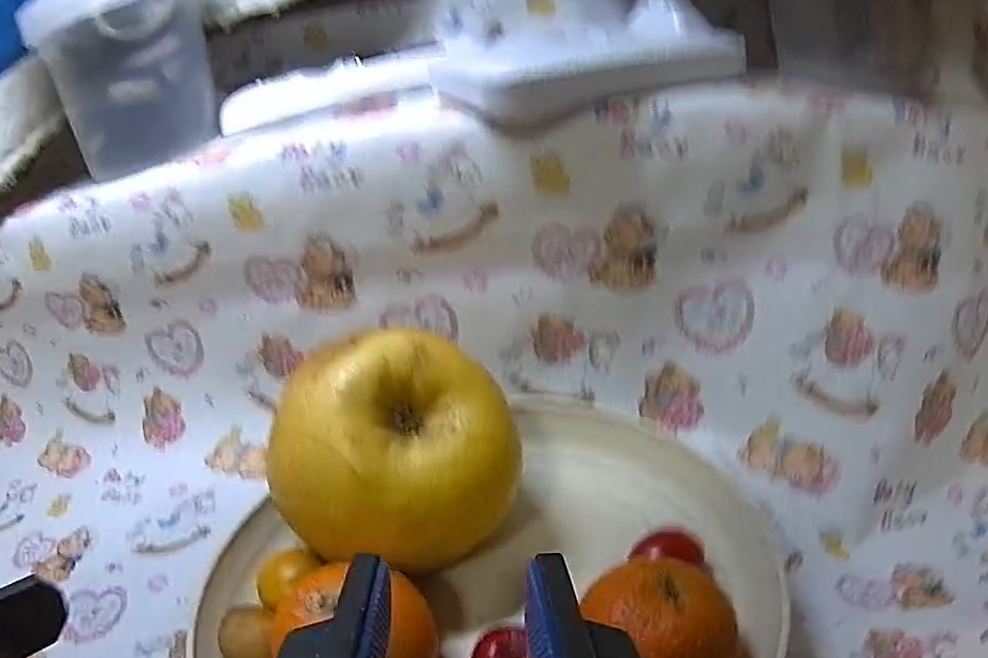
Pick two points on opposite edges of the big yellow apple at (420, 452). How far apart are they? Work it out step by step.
Physical span ≈ 8.1 cm
Opposite edges: (272, 430), (520, 467)
Span in pixels = √((520 − 272)² + (467 − 430)²) = 251 px
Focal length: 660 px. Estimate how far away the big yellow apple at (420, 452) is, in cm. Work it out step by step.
Distance = focal length × physical span ÷ span in pixels = 660 × 8.1 ÷ 251 = 21.3 cm
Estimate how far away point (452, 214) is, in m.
0.264
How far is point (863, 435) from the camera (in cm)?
24.8
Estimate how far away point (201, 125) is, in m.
0.294
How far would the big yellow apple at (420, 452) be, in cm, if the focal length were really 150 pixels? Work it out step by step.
Distance = focal length × physical span ÷ span in pixels = 150 × 8.1 ÷ 251 = 4.8 cm
